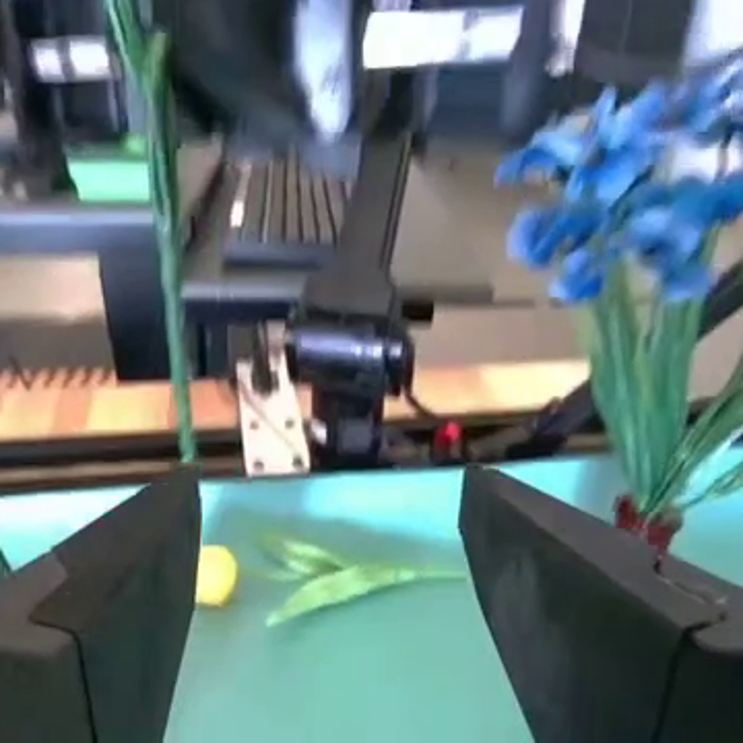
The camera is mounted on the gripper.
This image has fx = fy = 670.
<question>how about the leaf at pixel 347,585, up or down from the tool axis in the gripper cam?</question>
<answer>down</answer>
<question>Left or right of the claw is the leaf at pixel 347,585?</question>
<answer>right</answer>
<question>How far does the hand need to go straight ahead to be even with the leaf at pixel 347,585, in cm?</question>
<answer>25.8 cm</answer>
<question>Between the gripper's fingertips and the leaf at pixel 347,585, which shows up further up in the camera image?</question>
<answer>the gripper's fingertips</answer>
